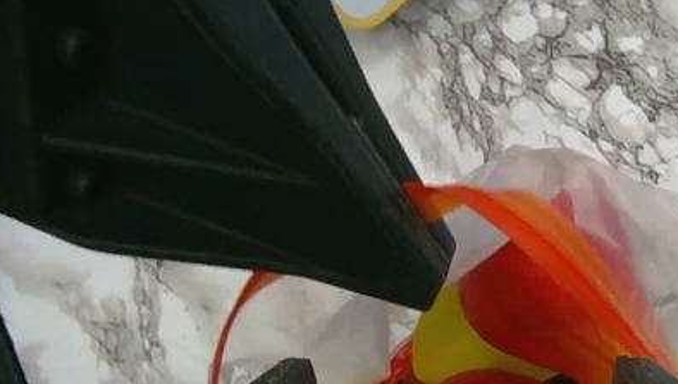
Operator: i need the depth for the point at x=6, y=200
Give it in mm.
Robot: about 153mm
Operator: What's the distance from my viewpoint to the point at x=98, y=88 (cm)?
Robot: about 14.7cm
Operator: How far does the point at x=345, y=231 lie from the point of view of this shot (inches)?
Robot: about 6.0in
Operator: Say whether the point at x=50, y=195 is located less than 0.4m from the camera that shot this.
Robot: yep
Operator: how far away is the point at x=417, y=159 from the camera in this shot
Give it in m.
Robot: about 0.437m
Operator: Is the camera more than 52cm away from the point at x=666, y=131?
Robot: nope
